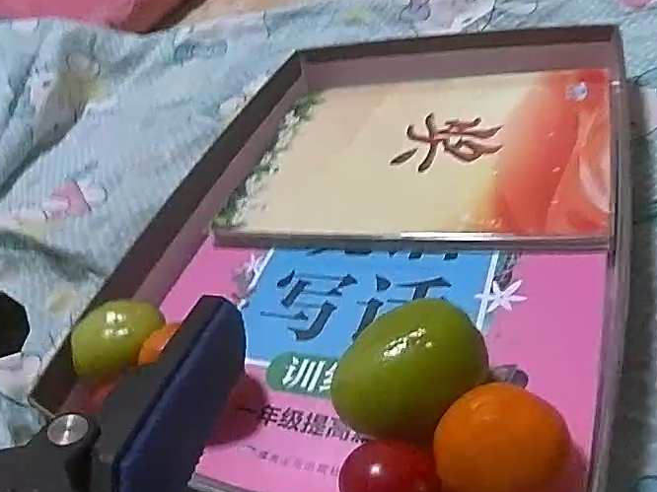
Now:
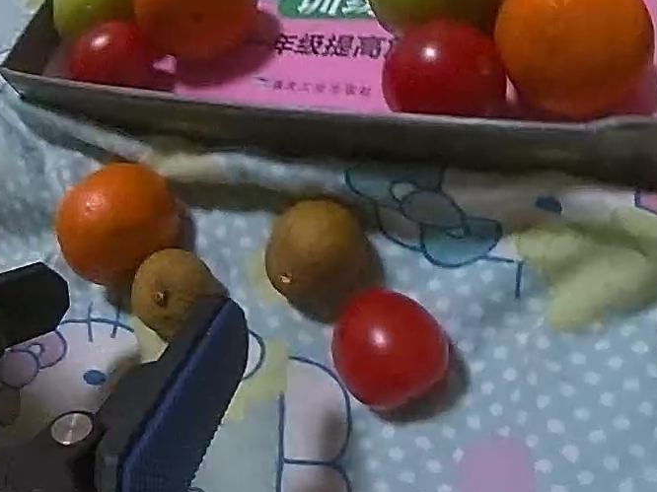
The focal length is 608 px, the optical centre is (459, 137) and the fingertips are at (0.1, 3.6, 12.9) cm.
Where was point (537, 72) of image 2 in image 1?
[463, 491]
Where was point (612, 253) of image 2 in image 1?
out of view
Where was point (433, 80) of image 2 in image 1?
out of view
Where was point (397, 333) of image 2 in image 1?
out of view
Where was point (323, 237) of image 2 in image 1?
out of view
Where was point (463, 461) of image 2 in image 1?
out of view
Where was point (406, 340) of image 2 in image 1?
out of view
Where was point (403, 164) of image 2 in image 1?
out of view
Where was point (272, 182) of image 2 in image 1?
out of view
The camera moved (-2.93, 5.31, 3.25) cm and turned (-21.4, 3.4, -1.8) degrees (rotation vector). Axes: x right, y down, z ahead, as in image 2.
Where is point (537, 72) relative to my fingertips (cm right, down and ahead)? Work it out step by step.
Same point in image 1: (463, 491)
Lens distortion: too large to triangulate
Depth ≈ 14.4 cm
Right of the camera = (x − centre x) × depth ÷ focal length = (537 − 459) × 14.4 ÷ 608 = 1.8 cm
Down from the camera = (y − centre y) × depth ÷ focal length = (72 − 137) × 14.4 ÷ 608 = -1.5 cm
From the fingertips = (right, down, depth) − fingertips = (1.8, -1.5, 14.4) − (0.1, 3.6, 12.9) = (1.7, -5.1, 1.5) cm
Is that point where the fingertips would close? no
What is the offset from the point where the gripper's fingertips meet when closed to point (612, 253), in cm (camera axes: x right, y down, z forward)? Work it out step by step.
Same point in image 1: out of view, so can't triangulate
Depth ≈ 13.6 cm
Right of the camera = (x − centre x) × depth ÷ focal length = (612 − 459) × 13.6 ÷ 608 = 3.4 cm
Down from the camera = (y − centre y) × depth ÷ focal length = (253 − 137) × 13.6 ÷ 608 = 2.6 cm
From the fingertips = (right, down, depth) − fingertips = (3.4, 2.6, 13.6) − (0.1, 3.6, 12.9) = (3.3, -1.0, 0.7) cm
Is that point where the fingertips would close? maybe
